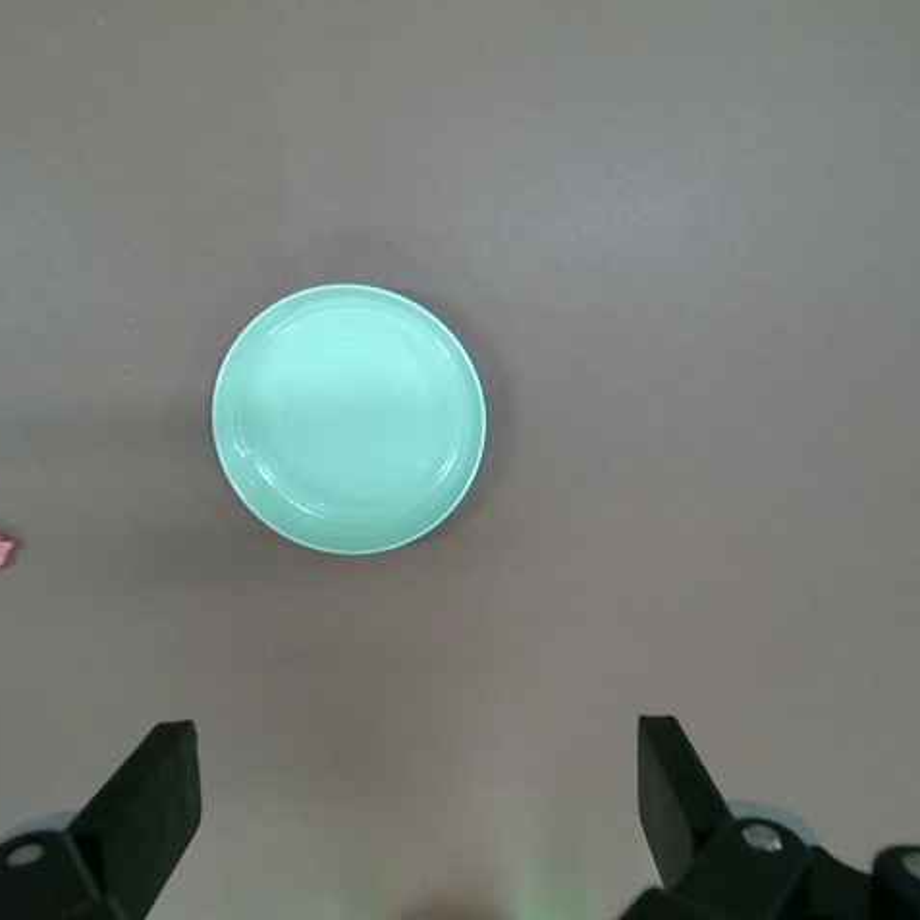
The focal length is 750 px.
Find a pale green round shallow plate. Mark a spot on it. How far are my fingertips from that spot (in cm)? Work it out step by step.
Where the fingertips would meet: pixel (418, 731), depth ≈ 16.4 cm
Pale green round shallow plate: pixel (350, 417), depth ≈ 55.9 cm
Ahead = object depth - fingertip depth = 55.9 - 16.4 = 39.5 cm
Right of the fingertips ≈ -7.7 cm
Down from the fingertips ≈ -9.2 cm
Total distance = sqrt(ahead^2 + right^2 + down^2) = sqrt(39.5^2 + (-7.7)^2 + (-9.2)^2) = 41.3 cm
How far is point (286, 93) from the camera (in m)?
0.516
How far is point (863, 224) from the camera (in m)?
0.529
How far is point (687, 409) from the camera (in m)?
0.559
